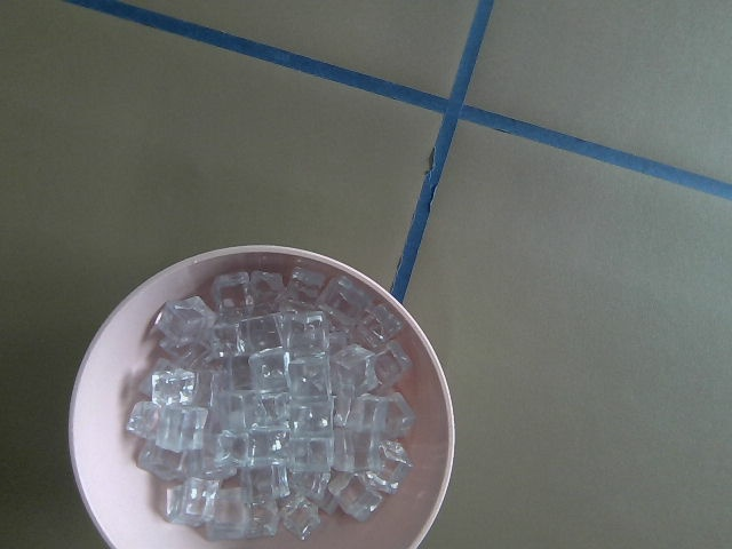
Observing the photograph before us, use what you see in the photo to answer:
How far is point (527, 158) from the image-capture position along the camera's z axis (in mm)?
364

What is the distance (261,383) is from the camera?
0.316 metres

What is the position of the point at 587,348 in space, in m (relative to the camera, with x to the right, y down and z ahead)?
(0.156, 0.053, 0.374)

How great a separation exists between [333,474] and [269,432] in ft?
0.157

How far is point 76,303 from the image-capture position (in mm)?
372

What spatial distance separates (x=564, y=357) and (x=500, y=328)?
5.0 centimetres

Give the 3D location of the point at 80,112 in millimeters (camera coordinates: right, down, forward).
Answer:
(-197, -110, 362)

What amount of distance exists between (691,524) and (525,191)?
0.272 m

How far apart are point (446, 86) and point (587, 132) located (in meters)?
0.102

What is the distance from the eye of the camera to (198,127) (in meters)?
0.363

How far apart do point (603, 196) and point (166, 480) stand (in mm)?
343

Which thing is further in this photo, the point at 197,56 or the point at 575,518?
the point at 575,518

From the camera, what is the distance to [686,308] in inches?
14.64

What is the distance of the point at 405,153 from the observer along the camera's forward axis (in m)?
0.364

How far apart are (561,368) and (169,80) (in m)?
0.338

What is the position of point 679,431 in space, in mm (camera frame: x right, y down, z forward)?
(224, 114, 378)

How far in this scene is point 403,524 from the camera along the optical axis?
11.94 inches

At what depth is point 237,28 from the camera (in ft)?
1.175

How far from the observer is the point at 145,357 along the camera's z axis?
32.8 centimetres
